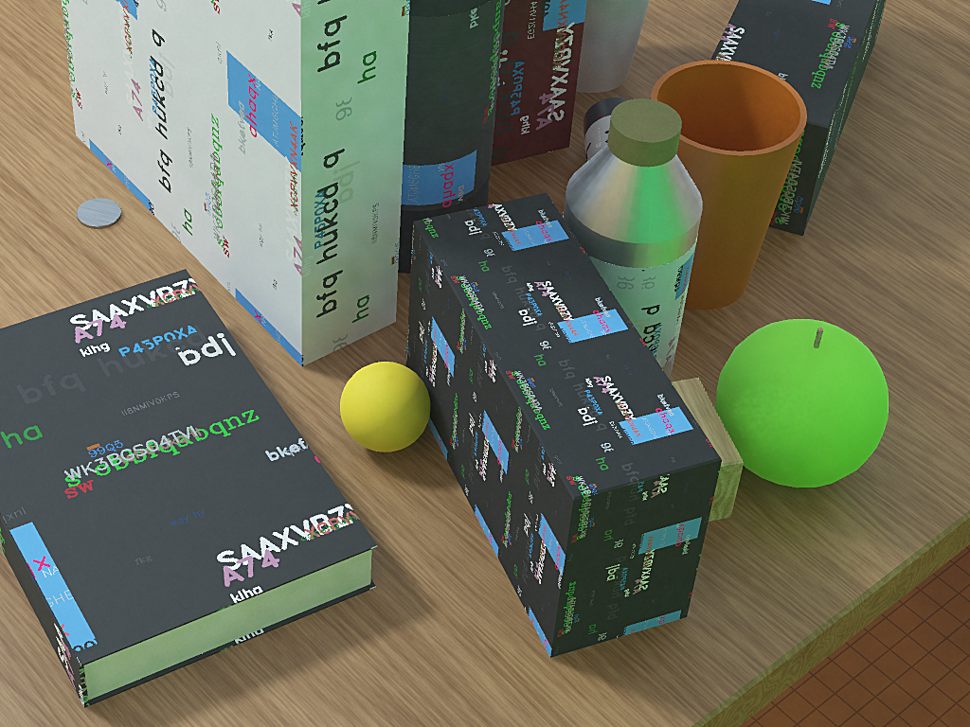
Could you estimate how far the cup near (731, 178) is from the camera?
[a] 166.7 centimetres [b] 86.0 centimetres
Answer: b
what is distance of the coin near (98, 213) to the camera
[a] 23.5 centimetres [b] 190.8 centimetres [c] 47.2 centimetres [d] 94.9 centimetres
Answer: d
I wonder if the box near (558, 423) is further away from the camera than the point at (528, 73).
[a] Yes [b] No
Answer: b
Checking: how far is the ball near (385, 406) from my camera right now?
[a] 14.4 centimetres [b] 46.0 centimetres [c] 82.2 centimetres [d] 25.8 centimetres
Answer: c
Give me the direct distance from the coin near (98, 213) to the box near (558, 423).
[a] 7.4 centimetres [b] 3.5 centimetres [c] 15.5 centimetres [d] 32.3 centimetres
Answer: d
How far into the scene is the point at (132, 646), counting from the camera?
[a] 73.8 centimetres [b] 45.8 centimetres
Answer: a
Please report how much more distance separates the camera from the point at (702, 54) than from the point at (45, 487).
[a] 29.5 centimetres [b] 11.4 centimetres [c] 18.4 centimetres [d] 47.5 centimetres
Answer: a
